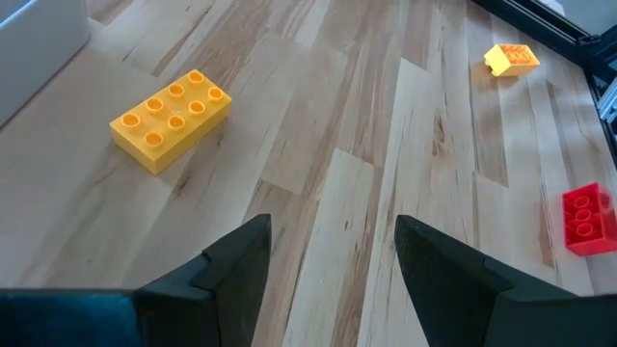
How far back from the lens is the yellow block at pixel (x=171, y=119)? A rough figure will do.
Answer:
17 centimetres
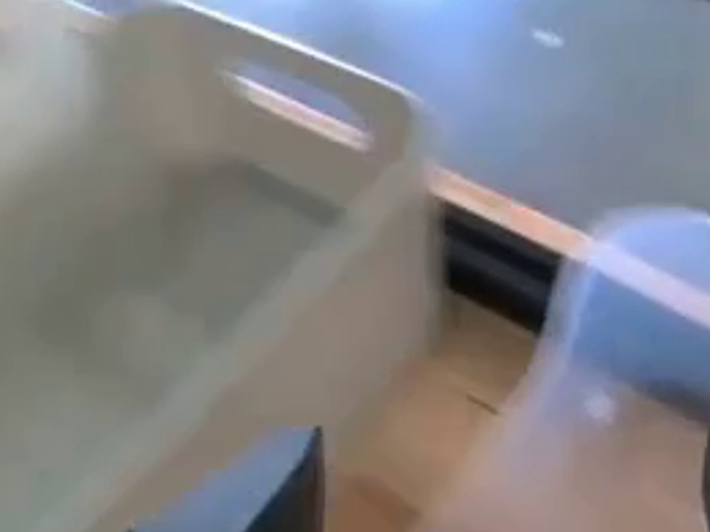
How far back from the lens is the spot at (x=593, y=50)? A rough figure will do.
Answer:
169 centimetres
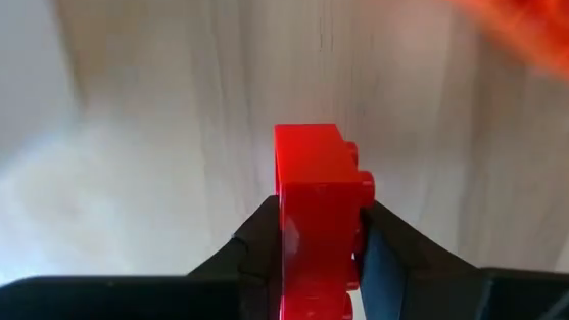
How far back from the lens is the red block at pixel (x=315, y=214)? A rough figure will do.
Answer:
8 centimetres
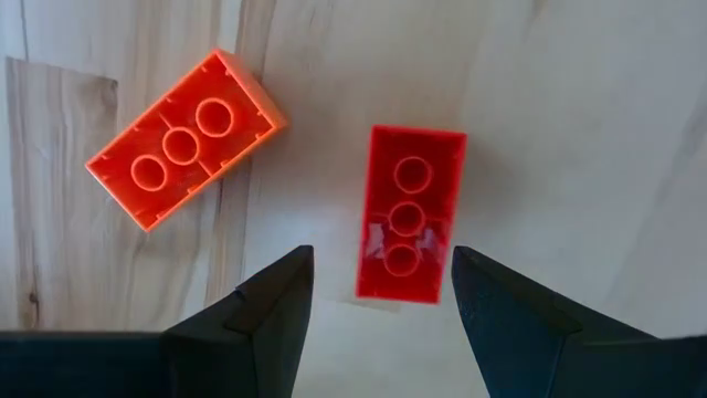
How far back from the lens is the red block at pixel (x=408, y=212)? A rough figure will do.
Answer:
13 centimetres
